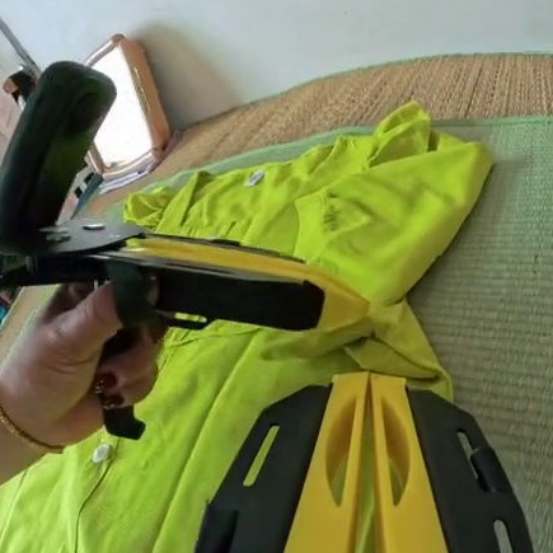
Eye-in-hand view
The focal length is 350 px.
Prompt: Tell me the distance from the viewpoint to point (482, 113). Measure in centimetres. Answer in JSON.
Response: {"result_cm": 37}

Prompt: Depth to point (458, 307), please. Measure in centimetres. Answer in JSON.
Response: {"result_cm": 21}

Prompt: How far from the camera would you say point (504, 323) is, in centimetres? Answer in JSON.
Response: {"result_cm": 18}

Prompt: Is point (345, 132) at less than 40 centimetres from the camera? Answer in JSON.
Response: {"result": false}

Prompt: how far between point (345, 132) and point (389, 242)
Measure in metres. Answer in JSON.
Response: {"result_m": 0.28}

